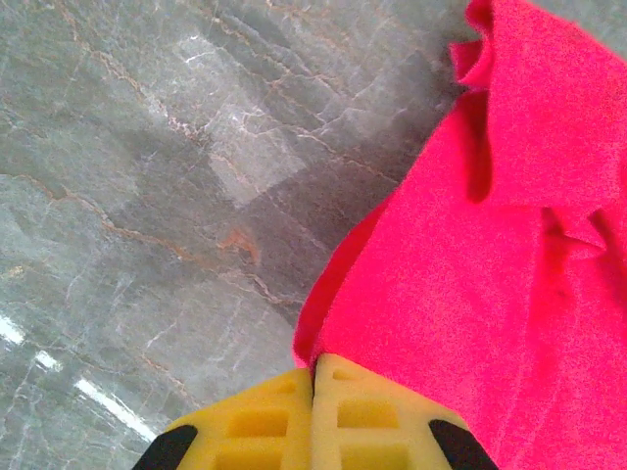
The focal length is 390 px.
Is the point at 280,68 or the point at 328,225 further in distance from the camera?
the point at 328,225

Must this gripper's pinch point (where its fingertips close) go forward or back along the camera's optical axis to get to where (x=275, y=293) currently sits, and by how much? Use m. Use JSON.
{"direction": "forward", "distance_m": 0.083}

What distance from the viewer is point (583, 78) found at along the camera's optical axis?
15.9 cm

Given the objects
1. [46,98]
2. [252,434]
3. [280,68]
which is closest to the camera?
[252,434]

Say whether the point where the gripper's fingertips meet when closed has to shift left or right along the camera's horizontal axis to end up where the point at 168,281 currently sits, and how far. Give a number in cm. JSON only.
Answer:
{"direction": "left", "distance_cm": 5.9}

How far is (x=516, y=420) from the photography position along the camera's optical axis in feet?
0.63

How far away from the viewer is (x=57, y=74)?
0.441 ft

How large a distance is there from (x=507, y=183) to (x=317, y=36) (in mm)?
99

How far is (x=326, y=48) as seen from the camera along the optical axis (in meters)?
0.16

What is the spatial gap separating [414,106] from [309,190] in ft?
0.21

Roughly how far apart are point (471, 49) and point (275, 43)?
0.282 ft

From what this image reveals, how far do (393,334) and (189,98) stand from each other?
0.402 feet

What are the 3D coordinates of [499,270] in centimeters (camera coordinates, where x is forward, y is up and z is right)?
(17.1, -1.5, 8.5)

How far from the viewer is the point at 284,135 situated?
0.16 metres

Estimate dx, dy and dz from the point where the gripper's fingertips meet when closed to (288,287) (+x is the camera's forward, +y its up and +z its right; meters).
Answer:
(0.085, 0.011, -0.011)

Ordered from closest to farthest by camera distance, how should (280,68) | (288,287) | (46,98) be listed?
1. (46,98)
2. (280,68)
3. (288,287)

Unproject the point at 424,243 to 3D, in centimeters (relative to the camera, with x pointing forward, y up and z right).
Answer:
(15.4, -0.3, 4.6)

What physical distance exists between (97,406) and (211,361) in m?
0.05

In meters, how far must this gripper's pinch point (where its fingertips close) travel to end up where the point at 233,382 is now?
0.10

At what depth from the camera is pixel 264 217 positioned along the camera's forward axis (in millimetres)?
168

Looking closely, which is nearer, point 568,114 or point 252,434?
point 252,434

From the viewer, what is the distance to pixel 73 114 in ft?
0.45

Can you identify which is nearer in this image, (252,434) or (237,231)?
(252,434)

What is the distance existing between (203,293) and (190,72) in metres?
0.09

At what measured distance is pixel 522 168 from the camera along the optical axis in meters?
0.16

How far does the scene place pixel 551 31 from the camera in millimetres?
156

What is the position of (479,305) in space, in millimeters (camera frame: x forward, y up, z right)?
(169, -30, 75)
